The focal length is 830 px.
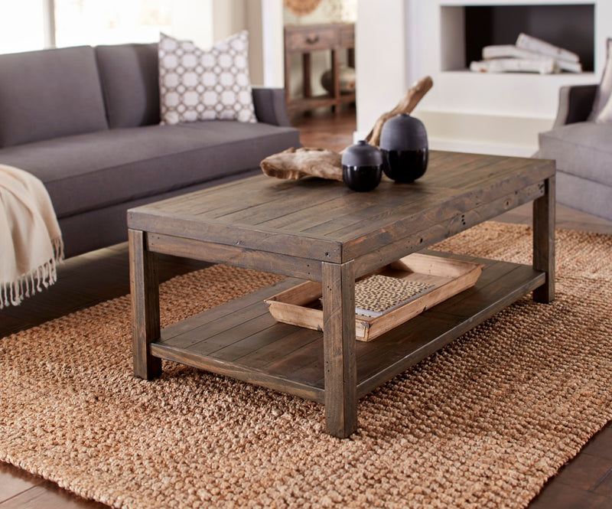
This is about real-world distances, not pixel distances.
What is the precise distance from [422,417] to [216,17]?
16.1 feet

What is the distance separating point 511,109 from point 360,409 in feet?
12.2

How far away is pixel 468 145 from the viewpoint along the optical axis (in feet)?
18.1

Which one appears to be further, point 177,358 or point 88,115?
point 88,115

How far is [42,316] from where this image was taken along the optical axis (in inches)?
113

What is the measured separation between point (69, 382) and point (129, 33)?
4394mm

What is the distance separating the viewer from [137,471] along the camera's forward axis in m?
1.79

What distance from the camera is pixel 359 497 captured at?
5.44 feet

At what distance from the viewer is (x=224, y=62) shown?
417 centimetres

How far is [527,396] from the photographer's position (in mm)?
2107

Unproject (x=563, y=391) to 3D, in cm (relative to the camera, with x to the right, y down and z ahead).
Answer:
(66, 35, 213)

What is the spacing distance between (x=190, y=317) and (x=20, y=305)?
718mm

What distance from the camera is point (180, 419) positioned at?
2.04 metres

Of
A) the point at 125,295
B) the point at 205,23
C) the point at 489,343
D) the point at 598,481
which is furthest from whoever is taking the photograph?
the point at 205,23

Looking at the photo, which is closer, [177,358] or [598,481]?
[598,481]

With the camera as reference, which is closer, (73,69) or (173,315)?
(173,315)

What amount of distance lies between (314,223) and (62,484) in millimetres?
823

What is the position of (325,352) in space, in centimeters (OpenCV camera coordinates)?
(4, 22, 190)

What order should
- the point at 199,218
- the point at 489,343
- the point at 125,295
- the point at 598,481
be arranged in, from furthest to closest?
the point at 125,295 → the point at 489,343 → the point at 199,218 → the point at 598,481

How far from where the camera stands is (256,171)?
3928 millimetres

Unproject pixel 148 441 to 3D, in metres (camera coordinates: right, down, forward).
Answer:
(-0.37, 0.43, 1.93)

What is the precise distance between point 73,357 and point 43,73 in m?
1.77

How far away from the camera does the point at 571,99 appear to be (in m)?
4.04
